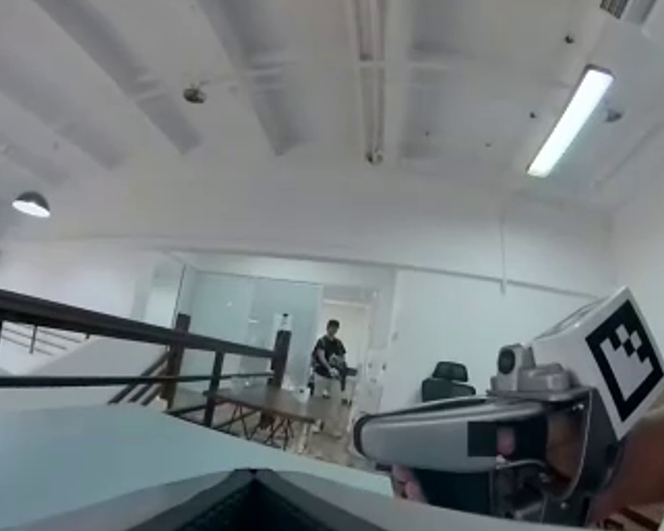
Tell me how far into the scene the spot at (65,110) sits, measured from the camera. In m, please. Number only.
3.14
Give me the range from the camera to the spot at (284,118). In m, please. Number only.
3.72
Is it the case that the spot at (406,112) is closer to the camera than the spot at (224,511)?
nope
